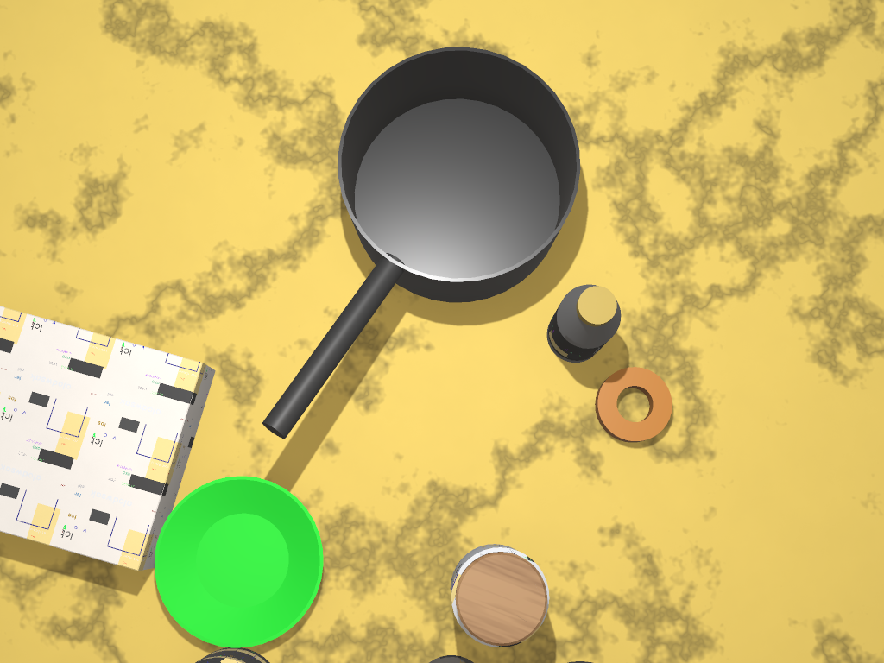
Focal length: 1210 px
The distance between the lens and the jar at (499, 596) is 37 inches.
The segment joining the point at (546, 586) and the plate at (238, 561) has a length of 11 inches.
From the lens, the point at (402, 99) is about 43 inches away.
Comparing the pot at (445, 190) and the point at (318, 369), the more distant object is the pot at (445, 190).
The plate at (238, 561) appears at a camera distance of 42 inches.
